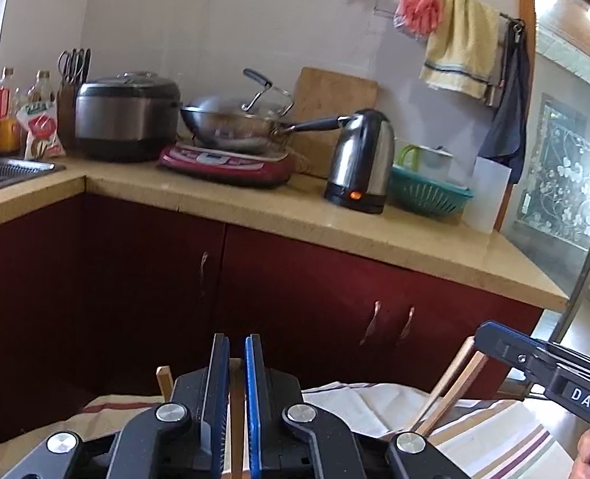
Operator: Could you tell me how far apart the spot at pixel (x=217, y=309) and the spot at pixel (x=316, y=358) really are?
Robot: That's roughly 24.6 cm.
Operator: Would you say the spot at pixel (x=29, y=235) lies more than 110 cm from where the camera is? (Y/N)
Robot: N
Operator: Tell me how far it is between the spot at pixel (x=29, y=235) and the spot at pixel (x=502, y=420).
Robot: Roughly 96.5 cm.
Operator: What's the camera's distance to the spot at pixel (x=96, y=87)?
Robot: That's 73.5 cm.
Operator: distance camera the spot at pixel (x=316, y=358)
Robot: I'd say 73.9 cm.
